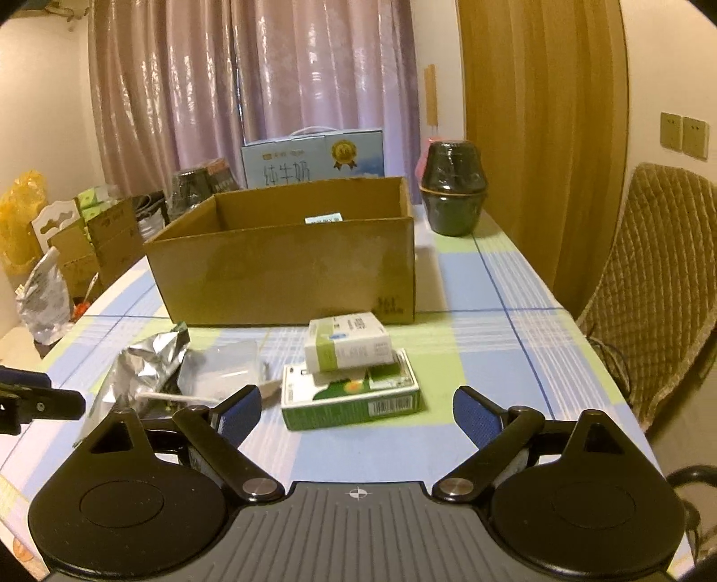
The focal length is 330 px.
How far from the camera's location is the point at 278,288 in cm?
37.6

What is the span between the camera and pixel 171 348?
32.6cm

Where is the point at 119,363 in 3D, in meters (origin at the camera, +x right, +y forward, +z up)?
(-0.248, 0.285, -0.056)

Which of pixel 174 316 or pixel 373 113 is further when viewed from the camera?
pixel 373 113

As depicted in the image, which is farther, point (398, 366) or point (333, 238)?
point (333, 238)

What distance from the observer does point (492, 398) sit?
0.28 metres

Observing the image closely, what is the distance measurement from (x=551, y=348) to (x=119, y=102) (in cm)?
217.8

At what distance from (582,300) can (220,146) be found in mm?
1624

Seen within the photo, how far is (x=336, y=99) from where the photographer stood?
50.54 inches

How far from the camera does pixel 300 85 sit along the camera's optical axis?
4.191 ft

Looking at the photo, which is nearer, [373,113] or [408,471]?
[408,471]

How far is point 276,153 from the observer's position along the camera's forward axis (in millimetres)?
569

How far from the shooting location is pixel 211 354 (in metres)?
0.37

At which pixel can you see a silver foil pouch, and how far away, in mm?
[130, 376], 287 mm

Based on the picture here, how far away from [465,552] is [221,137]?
1.70 meters

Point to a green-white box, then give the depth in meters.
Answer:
(352, 394), 0.265 meters

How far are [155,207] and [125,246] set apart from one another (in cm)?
31.0

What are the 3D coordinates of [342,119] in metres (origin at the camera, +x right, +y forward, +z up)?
(-0.065, 1.326, 0.848)

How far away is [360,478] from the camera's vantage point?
0.23 meters

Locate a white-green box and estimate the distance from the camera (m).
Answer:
(347,343), 0.270 m

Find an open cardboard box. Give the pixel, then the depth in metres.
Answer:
[287,278], 0.367 metres
